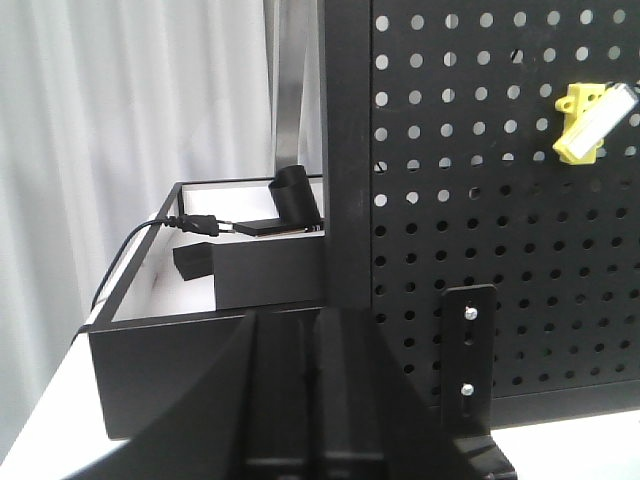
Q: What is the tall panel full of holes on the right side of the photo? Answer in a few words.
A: a black pegboard
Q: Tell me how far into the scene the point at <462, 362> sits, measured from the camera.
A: 26.6 cm
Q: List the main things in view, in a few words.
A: pegboard, yellow and white object, black boxes, cable, metal post, pale curtain
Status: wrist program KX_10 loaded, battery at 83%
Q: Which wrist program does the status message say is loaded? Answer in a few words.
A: KX_10
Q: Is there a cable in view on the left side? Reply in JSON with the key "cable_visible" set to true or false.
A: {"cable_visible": true}
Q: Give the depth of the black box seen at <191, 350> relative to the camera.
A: 28.1 cm
